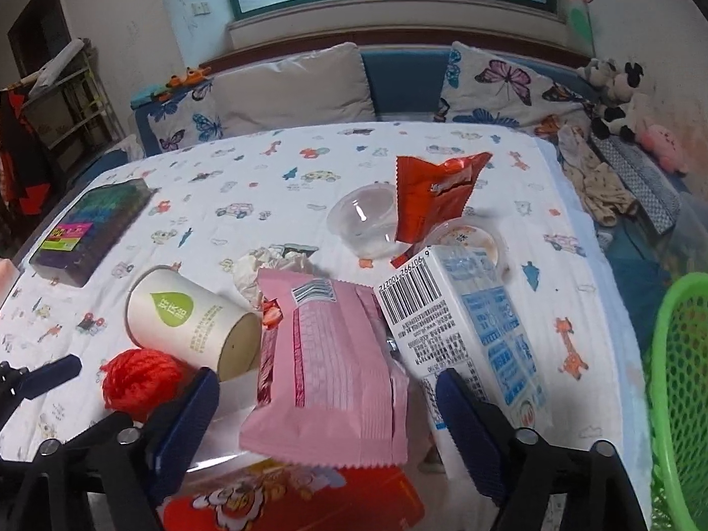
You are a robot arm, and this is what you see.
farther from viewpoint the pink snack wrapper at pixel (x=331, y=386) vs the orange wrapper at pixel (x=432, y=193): The orange wrapper.
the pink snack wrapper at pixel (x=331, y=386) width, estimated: 59 mm.
